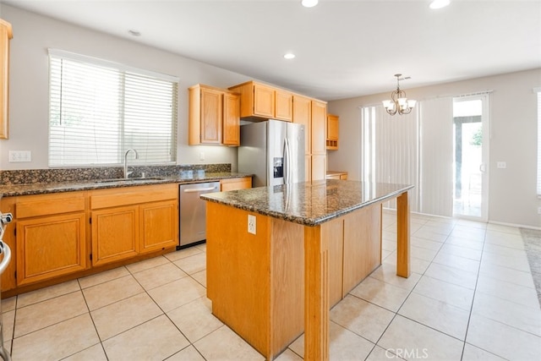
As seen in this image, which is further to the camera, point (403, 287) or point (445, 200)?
point (445, 200)

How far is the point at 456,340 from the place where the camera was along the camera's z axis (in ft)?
5.36

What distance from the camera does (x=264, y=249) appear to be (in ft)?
4.78

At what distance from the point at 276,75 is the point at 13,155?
3598mm

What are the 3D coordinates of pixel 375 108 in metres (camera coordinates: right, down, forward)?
(2.31, -1.58, 5.61)

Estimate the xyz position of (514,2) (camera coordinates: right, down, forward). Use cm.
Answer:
(221, -161, 231)

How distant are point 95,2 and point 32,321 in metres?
2.67

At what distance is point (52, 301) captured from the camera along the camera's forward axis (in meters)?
2.06

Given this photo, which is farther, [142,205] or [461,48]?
[461,48]

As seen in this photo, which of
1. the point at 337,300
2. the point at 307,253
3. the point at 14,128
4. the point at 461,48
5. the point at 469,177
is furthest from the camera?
the point at 469,177

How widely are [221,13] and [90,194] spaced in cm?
214

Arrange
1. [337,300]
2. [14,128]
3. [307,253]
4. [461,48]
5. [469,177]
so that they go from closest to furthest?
[307,253], [337,300], [14,128], [461,48], [469,177]

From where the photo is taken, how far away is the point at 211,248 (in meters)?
1.85

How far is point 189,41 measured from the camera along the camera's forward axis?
3098 millimetres

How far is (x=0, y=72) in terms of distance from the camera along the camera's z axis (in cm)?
209

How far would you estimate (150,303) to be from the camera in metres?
2.04

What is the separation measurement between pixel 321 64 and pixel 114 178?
129 inches

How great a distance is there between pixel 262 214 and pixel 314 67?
3.33 m

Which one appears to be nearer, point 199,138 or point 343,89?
point 199,138

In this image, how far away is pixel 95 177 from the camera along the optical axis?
2.92m

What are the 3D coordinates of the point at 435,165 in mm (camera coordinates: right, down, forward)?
(3155, -291, 4871)

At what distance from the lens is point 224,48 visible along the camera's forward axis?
3.30 metres

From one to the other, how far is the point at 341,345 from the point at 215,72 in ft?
12.7
